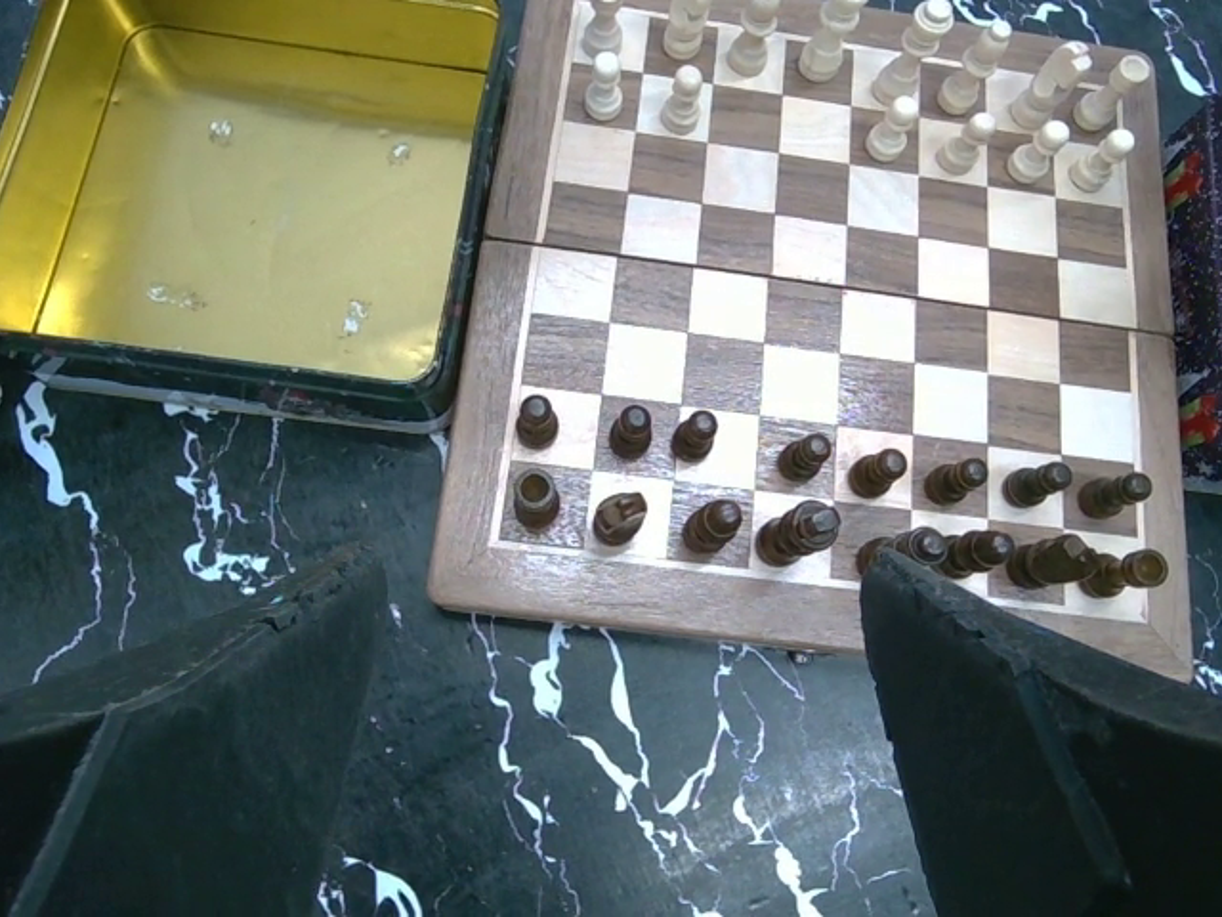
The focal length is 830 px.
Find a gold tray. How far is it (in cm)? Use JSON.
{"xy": [218, 205], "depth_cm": 34.3}
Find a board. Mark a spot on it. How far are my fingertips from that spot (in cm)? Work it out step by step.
Where the fingertips would meet: pixel (620, 565), depth ≈ 14.9 cm
Board: pixel (747, 276), depth ≈ 33.2 cm
Forward = object depth - fingertip depth = 33.2 - 14.9 = 18.3 cm
Right of the fingertips ≈ 4.8 cm
Down from the fingertips ≈ -9.4 cm
Straight-line distance = sqrt(forward^2 + right^2 + down^2) = sqrt(18.3^2 + 4.8^2 + (-9.4)^2) = 21.1 cm
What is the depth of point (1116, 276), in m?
0.347
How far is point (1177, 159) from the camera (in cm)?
36.5
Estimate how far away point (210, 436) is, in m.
0.323
